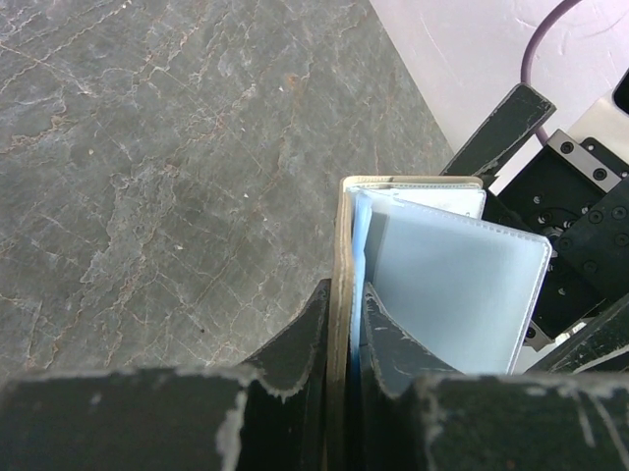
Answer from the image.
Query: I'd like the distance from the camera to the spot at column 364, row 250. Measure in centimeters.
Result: Approximately 13.5 cm
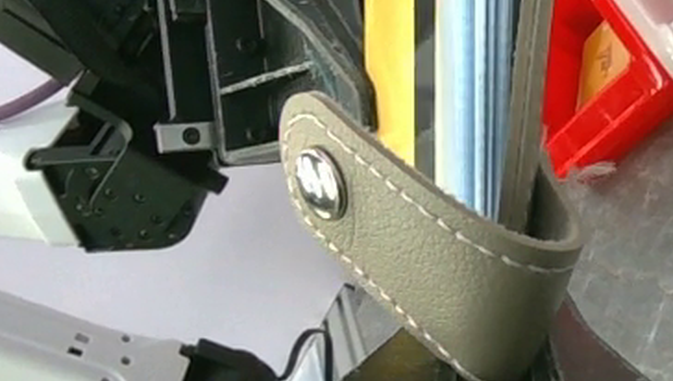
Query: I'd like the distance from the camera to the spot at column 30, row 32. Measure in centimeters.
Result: Approximately 35.2 cm
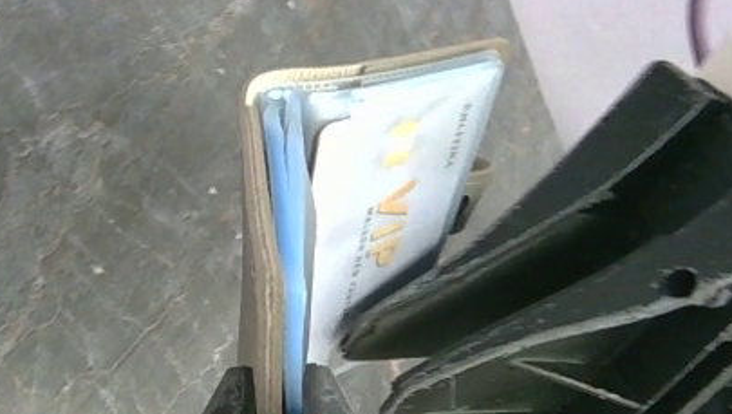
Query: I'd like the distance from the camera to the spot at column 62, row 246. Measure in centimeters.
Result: Approximately 27.2 cm
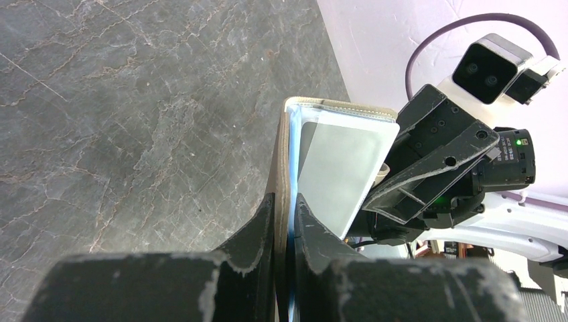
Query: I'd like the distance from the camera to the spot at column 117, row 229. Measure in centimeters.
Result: Approximately 22.0 cm
